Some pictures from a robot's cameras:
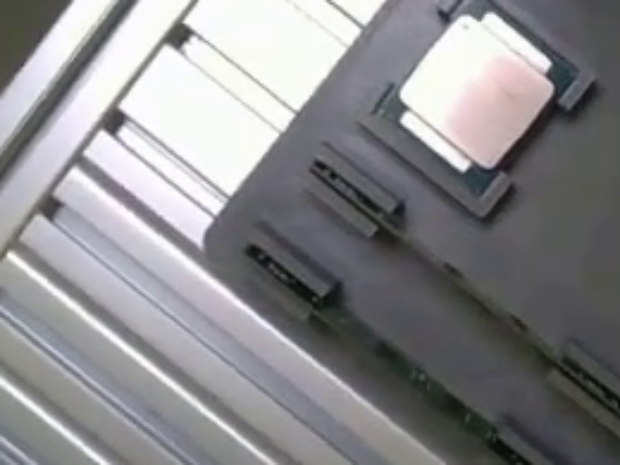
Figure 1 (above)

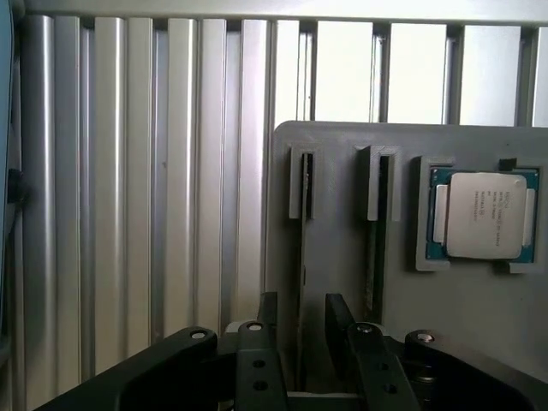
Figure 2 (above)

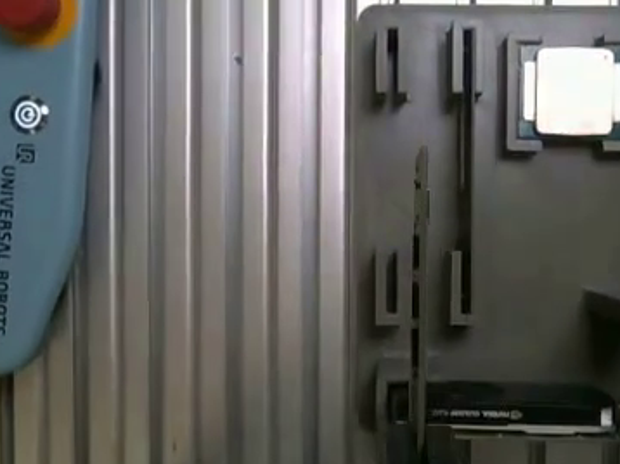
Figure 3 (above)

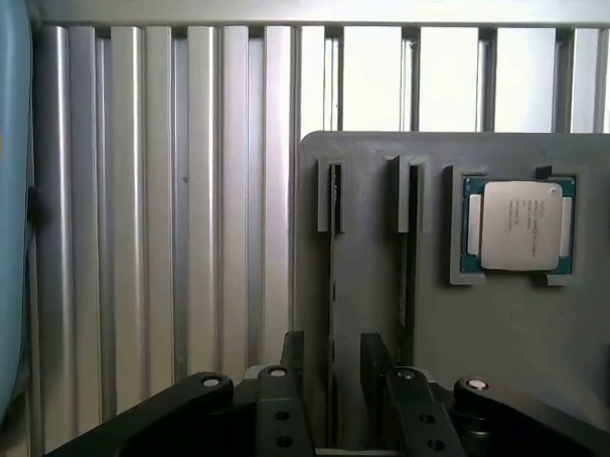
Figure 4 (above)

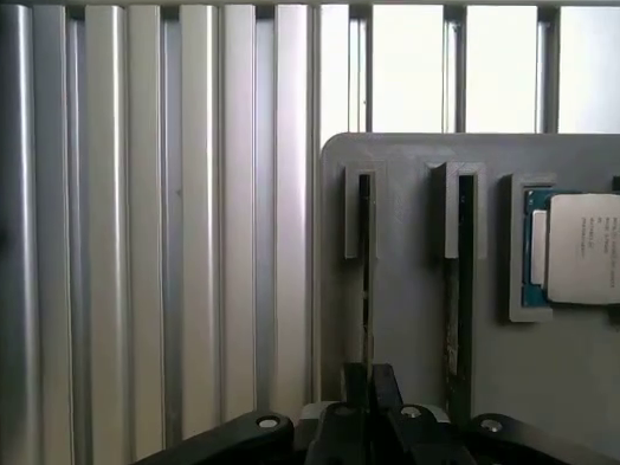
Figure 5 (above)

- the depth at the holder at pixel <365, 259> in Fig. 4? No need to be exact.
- Approximately 202 mm.
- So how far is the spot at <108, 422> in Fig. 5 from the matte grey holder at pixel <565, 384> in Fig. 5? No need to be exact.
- Approximately 194 mm.
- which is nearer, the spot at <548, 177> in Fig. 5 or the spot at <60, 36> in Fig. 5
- The spot at <548, 177> in Fig. 5.
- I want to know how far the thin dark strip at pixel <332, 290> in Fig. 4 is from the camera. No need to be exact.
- Approximately 194 mm.
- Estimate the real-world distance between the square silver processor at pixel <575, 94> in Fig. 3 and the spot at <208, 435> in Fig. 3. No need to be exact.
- Approximately 252 mm.
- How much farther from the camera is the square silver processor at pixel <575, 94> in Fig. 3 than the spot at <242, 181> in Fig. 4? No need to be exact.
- 113 mm.
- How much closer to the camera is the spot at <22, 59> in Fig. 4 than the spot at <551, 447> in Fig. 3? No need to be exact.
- 175 mm.
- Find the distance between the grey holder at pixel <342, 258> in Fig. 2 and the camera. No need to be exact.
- Approximately 179 mm.
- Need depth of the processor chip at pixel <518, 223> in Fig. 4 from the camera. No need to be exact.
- Approximately 187 mm.
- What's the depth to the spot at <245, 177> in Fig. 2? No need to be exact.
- Approximately 186 mm.
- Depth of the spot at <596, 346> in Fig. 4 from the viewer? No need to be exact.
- Approximately 203 mm.
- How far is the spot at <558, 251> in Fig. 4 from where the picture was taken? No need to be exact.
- Approximately 188 mm.
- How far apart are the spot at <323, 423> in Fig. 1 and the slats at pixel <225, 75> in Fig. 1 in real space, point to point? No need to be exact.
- Approximately 134 mm.
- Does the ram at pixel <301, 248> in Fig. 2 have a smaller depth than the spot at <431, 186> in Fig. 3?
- Yes.
